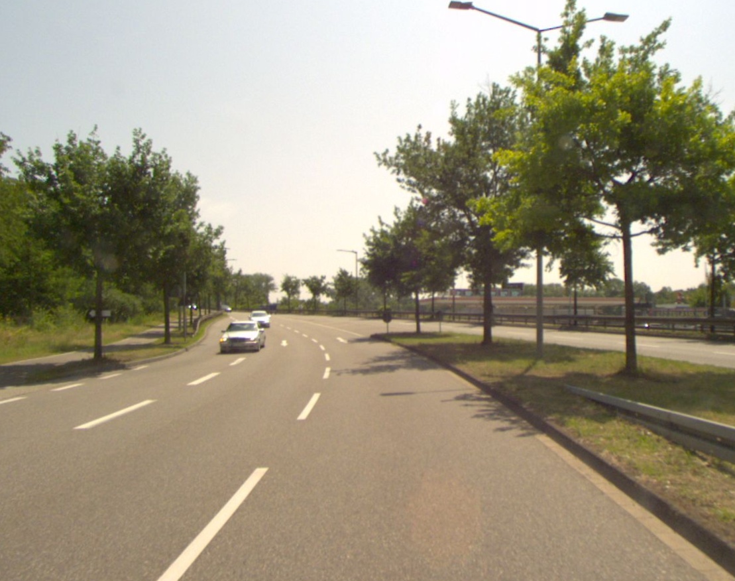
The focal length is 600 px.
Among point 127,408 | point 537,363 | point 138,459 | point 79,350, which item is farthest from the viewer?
point 79,350

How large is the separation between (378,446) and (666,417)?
13.2 ft

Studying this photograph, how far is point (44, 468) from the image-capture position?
7382mm

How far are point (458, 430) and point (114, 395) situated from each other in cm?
927

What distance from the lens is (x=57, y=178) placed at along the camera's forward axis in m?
21.7

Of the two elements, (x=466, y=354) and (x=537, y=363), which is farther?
(x=466, y=354)

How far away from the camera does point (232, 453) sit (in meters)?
7.64

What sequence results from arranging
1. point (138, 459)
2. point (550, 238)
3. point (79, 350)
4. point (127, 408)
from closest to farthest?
point (138, 459)
point (127, 408)
point (550, 238)
point (79, 350)

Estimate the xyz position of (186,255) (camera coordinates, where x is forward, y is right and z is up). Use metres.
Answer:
(31.59, -9.03, 1.68)

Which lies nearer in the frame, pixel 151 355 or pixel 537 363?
pixel 537 363

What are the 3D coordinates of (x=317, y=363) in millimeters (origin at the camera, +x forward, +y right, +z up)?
(21018, -1637, -2565)

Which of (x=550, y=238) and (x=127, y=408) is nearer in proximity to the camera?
(x=127, y=408)

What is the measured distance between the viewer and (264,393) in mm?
13590

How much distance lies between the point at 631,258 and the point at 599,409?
4.95 meters

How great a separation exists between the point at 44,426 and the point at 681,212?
11.3m

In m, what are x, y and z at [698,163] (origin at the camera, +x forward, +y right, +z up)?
(10.09, 5.72, 2.16)

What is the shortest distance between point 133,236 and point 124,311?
110 feet

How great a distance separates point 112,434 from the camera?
942cm

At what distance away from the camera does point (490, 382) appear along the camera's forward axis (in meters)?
12.4

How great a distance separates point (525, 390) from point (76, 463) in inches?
292

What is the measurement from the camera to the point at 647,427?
6316mm

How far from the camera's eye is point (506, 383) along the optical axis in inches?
481

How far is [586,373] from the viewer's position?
13643 millimetres
